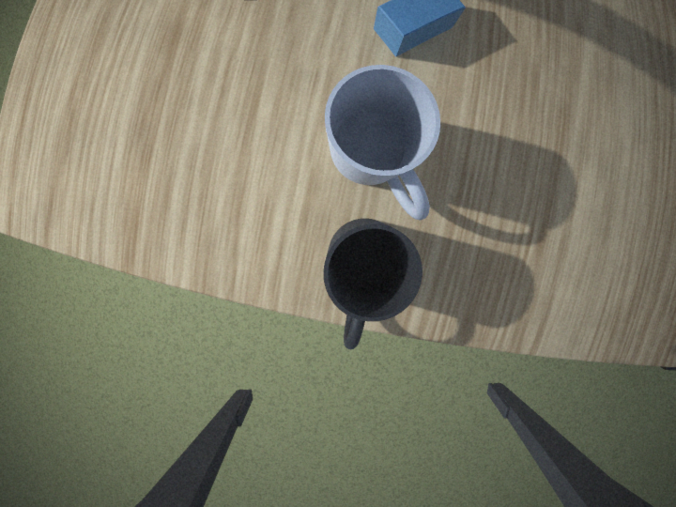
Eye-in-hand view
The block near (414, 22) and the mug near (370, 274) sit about 22.8 centimeters from each other.
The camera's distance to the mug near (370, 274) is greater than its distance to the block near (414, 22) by 7.3 centimeters.
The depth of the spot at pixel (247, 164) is 30.6 centimeters.
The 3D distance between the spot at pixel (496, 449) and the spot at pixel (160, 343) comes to 141.4 centimeters.
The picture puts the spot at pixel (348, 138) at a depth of 29.8 centimeters.
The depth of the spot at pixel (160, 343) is 114.1 centimeters.
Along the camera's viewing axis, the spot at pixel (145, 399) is 118.0 centimeters out.
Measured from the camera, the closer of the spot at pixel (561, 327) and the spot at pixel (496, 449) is the spot at pixel (561, 327).
